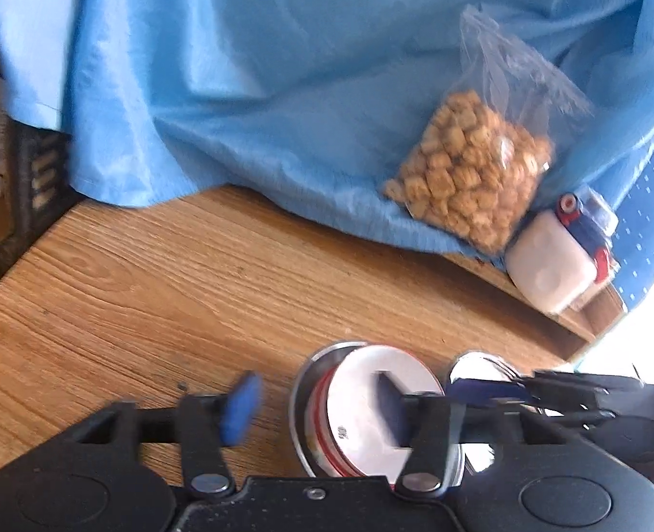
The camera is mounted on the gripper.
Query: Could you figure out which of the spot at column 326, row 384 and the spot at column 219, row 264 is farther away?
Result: spot at column 219, row 264
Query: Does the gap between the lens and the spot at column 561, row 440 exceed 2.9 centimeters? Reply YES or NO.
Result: YES.
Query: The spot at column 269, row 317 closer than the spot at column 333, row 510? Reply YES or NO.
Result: NO.
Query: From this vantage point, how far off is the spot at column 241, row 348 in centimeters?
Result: 25.1
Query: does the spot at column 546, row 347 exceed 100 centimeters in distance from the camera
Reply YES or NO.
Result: NO.
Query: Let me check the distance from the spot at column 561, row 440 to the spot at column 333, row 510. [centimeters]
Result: 6.1
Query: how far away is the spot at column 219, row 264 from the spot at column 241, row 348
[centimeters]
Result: 8.7
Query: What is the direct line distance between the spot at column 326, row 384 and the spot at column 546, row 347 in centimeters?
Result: 46.0
